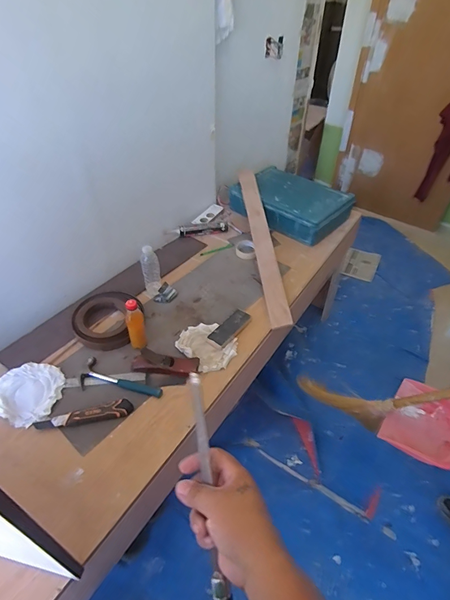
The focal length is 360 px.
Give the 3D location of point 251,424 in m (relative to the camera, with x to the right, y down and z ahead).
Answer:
(0.123, 0.570, 1.643)

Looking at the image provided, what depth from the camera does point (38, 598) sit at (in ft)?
2.18

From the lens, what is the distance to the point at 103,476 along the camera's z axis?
0.82 meters

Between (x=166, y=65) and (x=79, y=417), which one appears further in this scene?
(x=166, y=65)

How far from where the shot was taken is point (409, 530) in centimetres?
127.3

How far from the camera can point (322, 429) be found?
1513 mm

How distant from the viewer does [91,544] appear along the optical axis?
723 millimetres

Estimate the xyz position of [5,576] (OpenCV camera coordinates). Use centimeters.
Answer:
(-42.2, 53.3, 69.3)

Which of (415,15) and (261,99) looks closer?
(261,99)

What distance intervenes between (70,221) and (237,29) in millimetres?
999

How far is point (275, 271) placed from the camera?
129.0cm

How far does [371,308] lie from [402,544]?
117.0 centimetres

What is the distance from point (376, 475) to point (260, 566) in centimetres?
129.7

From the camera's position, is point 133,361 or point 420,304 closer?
point 133,361

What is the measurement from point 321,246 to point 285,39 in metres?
0.96

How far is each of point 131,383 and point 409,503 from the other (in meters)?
1.13

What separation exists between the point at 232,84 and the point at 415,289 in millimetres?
1664

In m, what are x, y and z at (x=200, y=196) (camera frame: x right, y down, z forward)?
(-0.108, -0.455, 1.578)

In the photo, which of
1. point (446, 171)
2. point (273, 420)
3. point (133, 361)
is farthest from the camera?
point (446, 171)

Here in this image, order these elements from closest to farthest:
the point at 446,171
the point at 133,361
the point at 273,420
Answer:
1. the point at 133,361
2. the point at 273,420
3. the point at 446,171

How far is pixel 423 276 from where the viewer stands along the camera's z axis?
2.32 metres

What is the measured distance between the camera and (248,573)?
0.33 m

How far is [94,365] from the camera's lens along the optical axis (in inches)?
41.00
